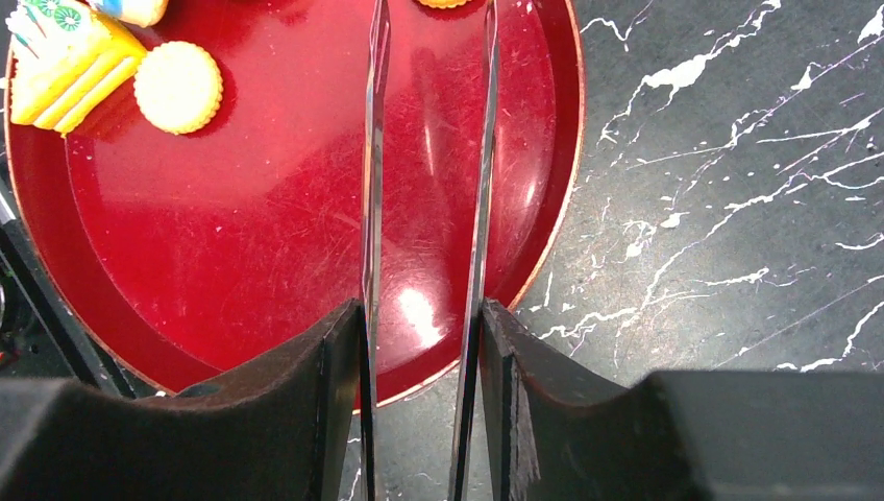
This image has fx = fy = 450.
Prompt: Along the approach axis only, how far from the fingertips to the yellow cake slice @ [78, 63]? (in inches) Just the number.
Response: 5.5

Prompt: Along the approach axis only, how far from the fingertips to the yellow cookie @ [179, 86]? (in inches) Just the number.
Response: 5.4

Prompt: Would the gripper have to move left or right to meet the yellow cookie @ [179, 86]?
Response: left

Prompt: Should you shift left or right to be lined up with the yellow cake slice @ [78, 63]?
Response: left

